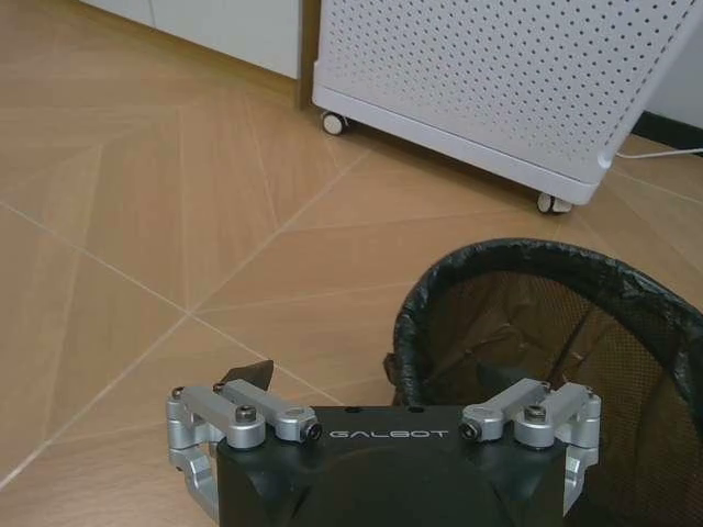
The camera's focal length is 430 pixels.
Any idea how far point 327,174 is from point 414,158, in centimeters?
Around 19.1 centimeters, point to point.
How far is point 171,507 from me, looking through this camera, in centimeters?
I'd estimate 41.0 centimeters.
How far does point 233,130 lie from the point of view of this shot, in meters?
About 0.874 meters from the camera.
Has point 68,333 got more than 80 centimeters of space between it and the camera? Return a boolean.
False
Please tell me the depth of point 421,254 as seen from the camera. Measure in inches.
About 27.2 inches from the camera.
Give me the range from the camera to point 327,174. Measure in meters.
Roughly 0.810 meters from the viewpoint.
